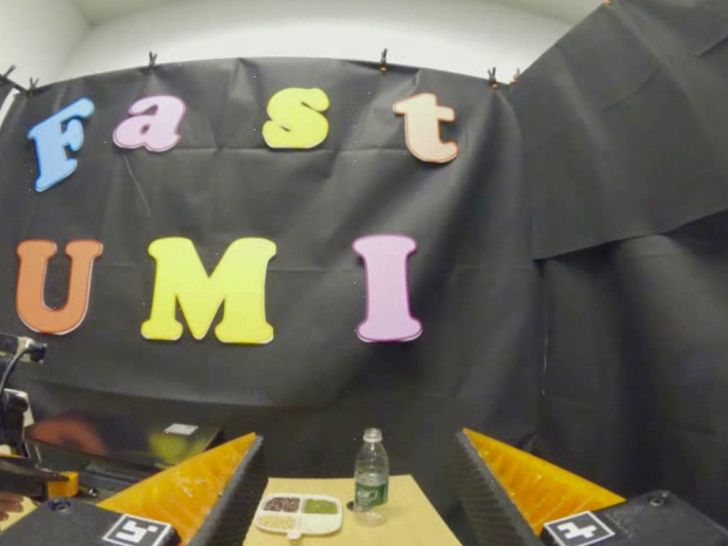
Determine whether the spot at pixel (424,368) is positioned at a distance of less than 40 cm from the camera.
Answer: no
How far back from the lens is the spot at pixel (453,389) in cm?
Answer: The z-distance from the camera to the spot at pixel (453,389) is 92.4 cm.
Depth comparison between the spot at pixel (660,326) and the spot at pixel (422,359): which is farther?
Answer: Of the spot at pixel (660,326) and the spot at pixel (422,359), the more remote from the camera is the spot at pixel (422,359).
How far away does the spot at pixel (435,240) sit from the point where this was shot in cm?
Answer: Measured from the camera, the spot at pixel (435,240) is 97.2 cm away.
